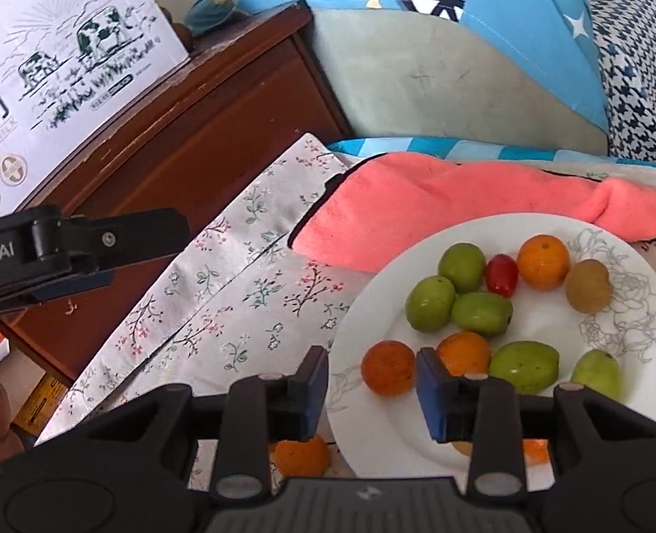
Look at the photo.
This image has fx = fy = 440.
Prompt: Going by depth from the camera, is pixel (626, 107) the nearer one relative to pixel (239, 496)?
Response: no

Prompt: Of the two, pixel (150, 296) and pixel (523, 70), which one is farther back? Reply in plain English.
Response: Between pixel (150, 296) and pixel (523, 70), the more distant from the lens is pixel (150, 296).

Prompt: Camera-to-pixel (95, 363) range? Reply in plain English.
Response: Judging by eye, pixel (95, 363) is 15.1 inches from the camera.

